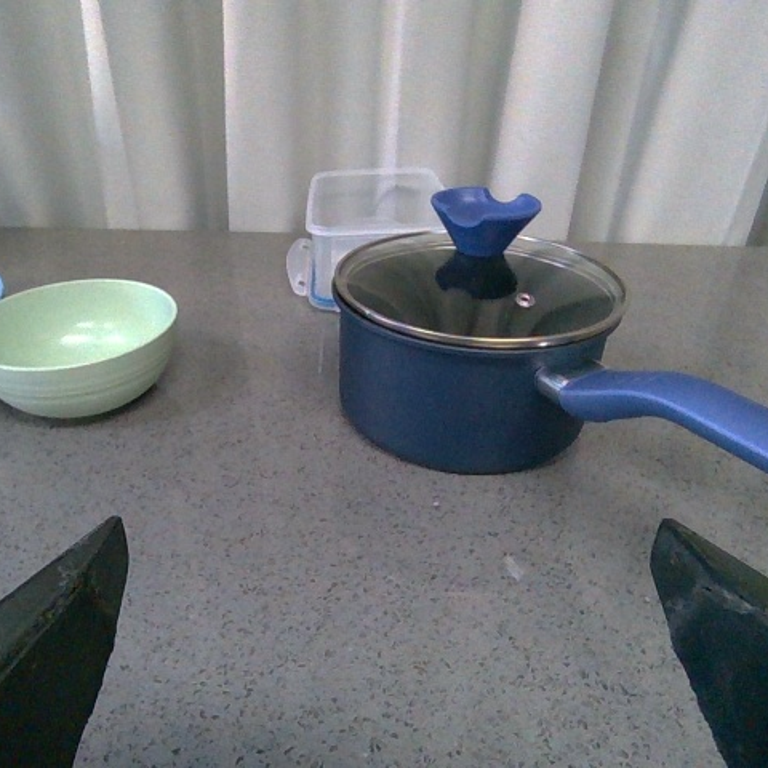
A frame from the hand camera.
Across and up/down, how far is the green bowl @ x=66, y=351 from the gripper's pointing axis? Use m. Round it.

Left: 0.20 m, down: 0.14 m

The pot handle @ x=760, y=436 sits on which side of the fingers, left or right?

Right

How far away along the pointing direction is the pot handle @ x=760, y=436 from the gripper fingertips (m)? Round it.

Approx. 0.12 m

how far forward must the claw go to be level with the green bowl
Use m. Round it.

Approx. 0.35 m

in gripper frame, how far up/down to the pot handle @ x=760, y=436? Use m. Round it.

Down: 0.06 m

